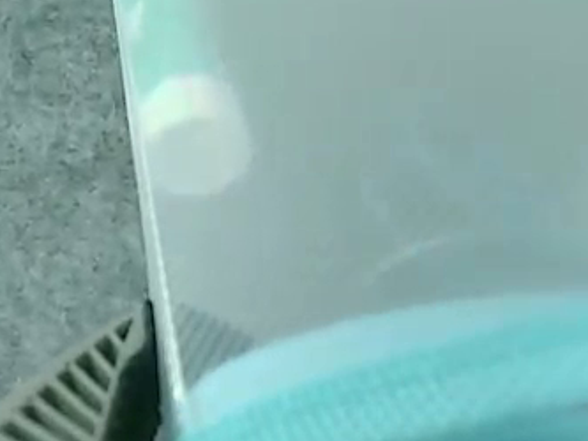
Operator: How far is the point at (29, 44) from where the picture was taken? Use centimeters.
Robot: 21.1 cm
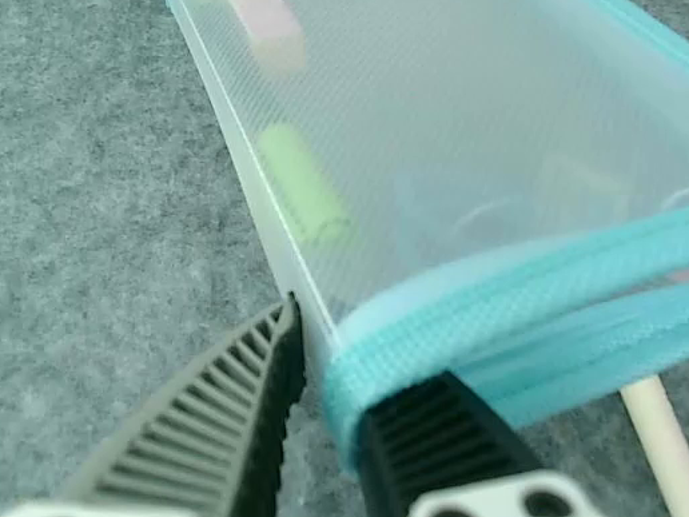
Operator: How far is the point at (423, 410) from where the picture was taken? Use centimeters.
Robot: 9.4 cm
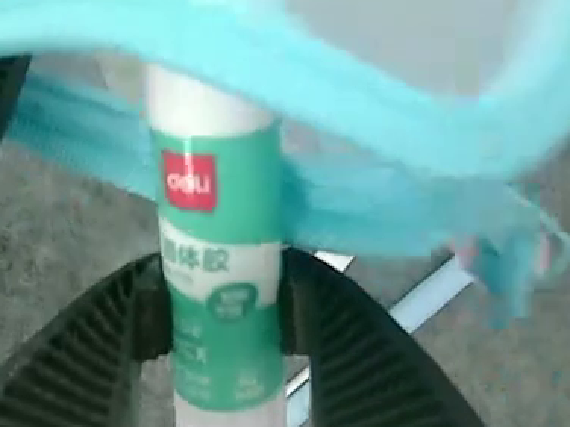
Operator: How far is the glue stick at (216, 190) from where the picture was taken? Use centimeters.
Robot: 11.1 cm
